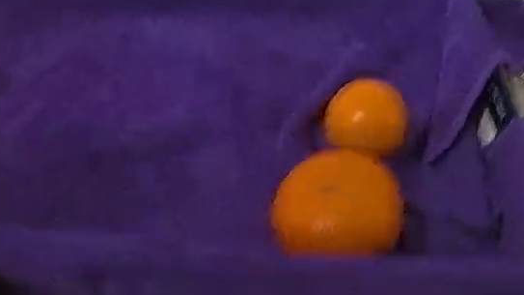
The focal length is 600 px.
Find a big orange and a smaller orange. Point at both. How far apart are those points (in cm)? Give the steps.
Big orange: pixel (338, 203), depth ≈ 17.8 cm
Smaller orange: pixel (364, 116), depth ≈ 21.9 cm
Difference in the image plane ≈ 3.5 cm
Depth difference = 21.9 - 17.8 = 4.1 cm
Total distance = sqrt(difference in the image plane^2 + depth difference^2) = sqrt(3.5^2 + 4.1^2) = 5.4 cm
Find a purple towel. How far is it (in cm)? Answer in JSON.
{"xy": [139, 111], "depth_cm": 26.5}
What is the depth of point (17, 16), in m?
0.325
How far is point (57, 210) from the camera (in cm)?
22.2
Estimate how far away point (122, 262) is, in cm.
16.6
